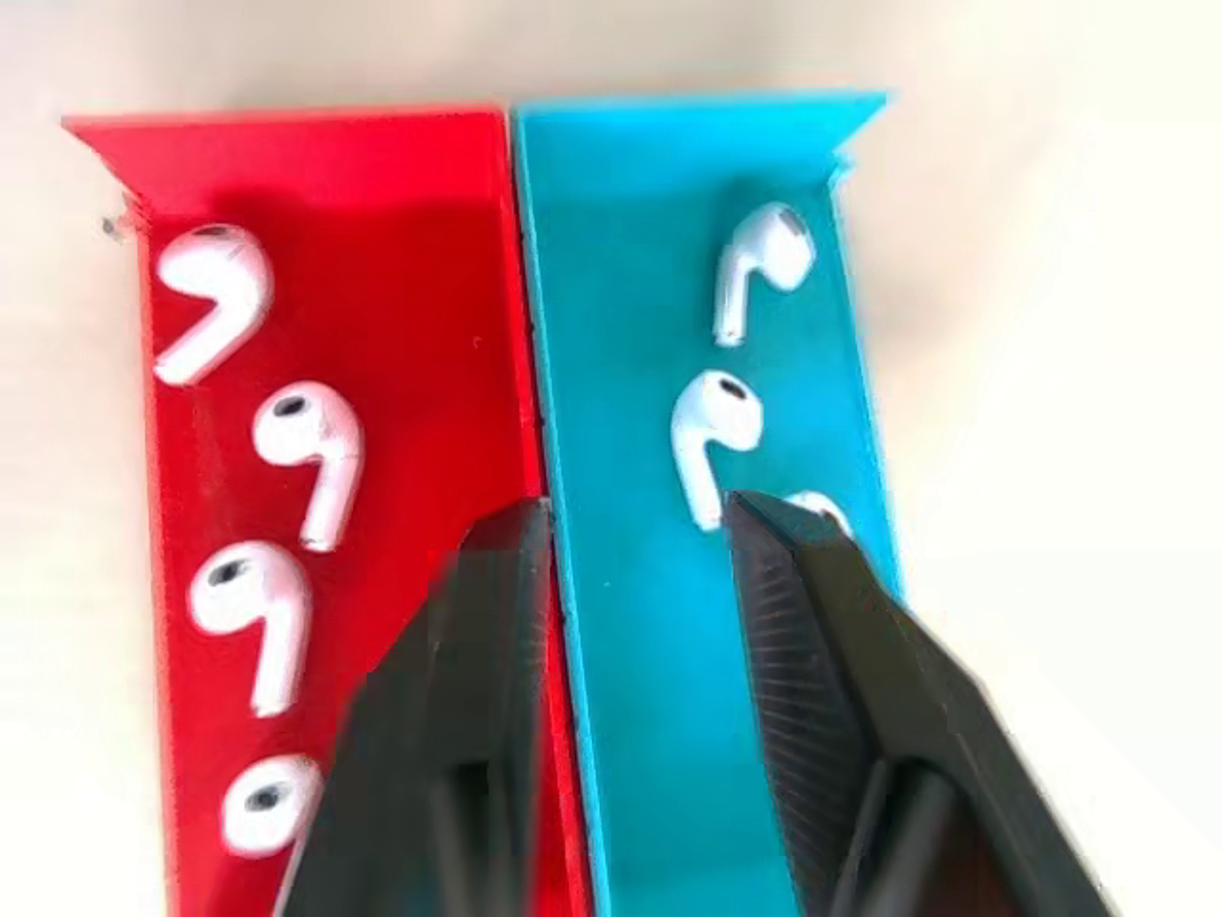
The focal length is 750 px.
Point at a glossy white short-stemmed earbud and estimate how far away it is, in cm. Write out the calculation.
Position in the image: (214, 262)
Endpoints: (212, 368), (214, 225)
Size in the image = sqrt((214 - 212)^2 + (368 - 225)^2) = 143 px
True size ≈ 3.3 cm
Distance = focal length * true size / size in the image = 750 * 3.3 / 143 = 17.3 cm
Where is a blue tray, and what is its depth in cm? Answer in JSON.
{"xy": [655, 201], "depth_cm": 19.0}
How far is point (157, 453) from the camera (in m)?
0.170
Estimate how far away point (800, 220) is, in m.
0.187
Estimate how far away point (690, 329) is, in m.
0.187
